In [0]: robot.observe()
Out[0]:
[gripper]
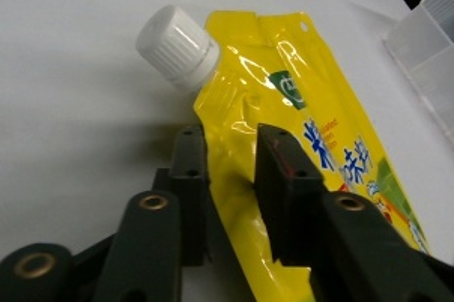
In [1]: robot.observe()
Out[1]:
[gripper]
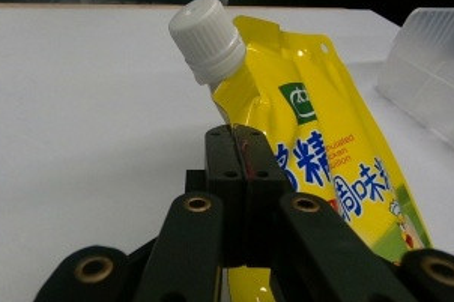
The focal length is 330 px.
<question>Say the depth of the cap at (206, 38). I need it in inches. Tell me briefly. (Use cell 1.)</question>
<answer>From the lens, the cap at (206, 38) is about 4.7 inches away.</answer>
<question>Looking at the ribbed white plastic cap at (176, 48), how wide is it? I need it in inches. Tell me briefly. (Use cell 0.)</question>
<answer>To fit around the ribbed white plastic cap at (176, 48), the fingers should spread 0.7 inches.</answer>
